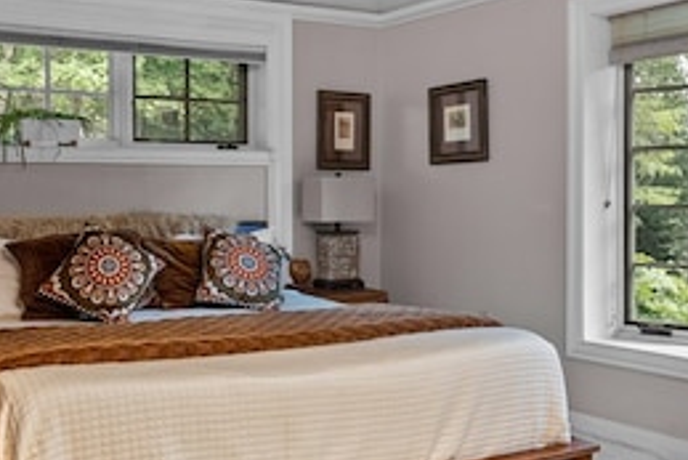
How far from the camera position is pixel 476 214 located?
4867 millimetres

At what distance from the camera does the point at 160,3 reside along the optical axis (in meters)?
4.48

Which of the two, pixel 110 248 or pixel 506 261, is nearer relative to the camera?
pixel 110 248

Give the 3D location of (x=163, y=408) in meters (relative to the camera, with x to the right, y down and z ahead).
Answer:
(-0.49, 0.48, 2.23)

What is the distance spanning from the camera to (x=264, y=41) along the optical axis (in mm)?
4896

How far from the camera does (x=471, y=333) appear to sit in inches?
120

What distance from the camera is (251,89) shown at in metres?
5.02

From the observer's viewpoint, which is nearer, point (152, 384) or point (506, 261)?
point (152, 384)

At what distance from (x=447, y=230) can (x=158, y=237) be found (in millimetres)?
1784

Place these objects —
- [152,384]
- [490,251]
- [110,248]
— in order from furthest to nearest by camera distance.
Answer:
1. [490,251]
2. [110,248]
3. [152,384]

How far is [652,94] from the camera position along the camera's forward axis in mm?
4340

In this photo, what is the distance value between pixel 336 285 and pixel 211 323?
2001 millimetres

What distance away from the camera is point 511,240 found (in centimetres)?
468

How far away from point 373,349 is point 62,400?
106cm

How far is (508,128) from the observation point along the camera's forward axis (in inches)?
184

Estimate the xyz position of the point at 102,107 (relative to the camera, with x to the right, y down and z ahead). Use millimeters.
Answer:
(-1321, -667, 4465)

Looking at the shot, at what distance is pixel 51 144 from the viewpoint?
4.13 meters

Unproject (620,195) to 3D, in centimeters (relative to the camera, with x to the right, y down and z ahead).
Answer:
(132, -17, 444)

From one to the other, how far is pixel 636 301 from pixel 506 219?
29.2 inches

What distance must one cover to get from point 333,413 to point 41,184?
7.58 feet

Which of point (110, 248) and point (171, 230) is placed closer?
point (110, 248)

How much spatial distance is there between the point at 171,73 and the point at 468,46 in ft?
5.45

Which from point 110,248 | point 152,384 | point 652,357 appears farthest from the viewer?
point 652,357
